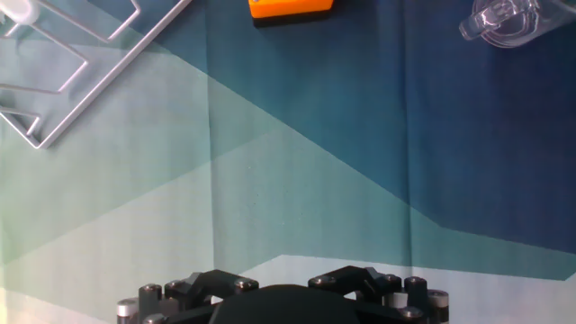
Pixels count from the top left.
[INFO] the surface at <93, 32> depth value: 38.1 cm.
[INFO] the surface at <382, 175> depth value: 43.0 cm.
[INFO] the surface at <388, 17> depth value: 42.9 cm.
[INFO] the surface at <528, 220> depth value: 43.3 cm.
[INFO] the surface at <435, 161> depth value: 43.1 cm.
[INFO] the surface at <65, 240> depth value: 42.3 cm.
